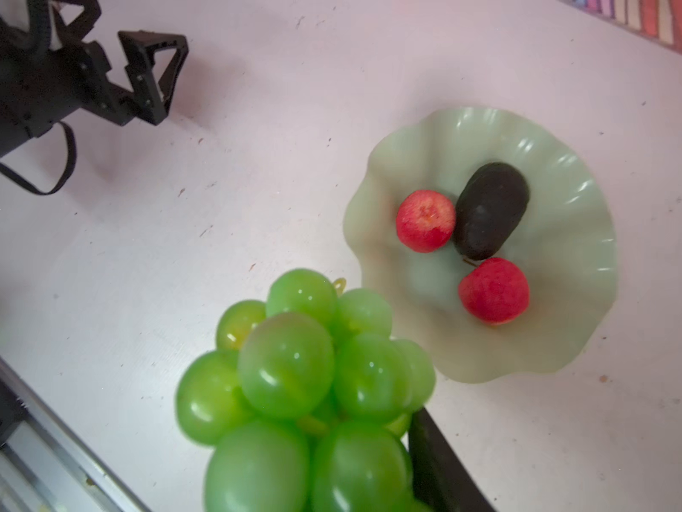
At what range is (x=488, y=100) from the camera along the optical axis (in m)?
0.33

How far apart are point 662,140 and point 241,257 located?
47.6 cm

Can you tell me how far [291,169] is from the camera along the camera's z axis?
32.8 cm

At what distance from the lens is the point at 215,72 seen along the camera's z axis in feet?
1.22

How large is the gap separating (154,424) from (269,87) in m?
0.36

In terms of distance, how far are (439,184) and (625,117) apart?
234mm

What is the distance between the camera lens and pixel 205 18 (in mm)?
402

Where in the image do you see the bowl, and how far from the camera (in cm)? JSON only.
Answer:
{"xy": [576, 310], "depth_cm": 23.2}

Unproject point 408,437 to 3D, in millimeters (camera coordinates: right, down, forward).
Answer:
(21, 51, 87)

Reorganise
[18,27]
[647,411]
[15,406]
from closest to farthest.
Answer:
[18,27] < [647,411] < [15,406]

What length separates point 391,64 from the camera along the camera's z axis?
0.35 metres

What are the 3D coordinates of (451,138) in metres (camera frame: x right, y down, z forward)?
(0.107, -0.107, 0.272)

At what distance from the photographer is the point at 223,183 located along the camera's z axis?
0.33m

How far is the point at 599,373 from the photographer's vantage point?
254mm

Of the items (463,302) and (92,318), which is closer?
(463,302)

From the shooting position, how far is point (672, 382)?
24.7 centimetres

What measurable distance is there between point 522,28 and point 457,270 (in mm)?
311

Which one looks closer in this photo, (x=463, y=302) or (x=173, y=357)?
(x=463, y=302)
